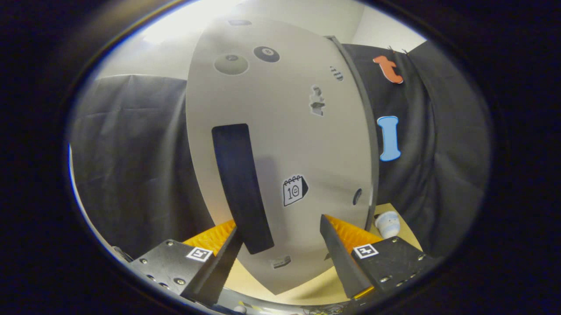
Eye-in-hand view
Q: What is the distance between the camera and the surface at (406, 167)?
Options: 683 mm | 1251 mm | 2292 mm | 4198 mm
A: 683 mm
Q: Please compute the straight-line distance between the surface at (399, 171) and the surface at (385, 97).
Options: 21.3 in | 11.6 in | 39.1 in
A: 21.3 in
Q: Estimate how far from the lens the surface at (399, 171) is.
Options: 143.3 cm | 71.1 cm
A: 71.1 cm
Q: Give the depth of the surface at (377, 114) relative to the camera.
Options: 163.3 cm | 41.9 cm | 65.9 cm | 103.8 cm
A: 65.9 cm
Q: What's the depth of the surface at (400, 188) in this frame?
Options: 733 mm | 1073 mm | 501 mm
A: 733 mm
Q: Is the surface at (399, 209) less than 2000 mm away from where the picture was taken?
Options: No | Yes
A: Yes
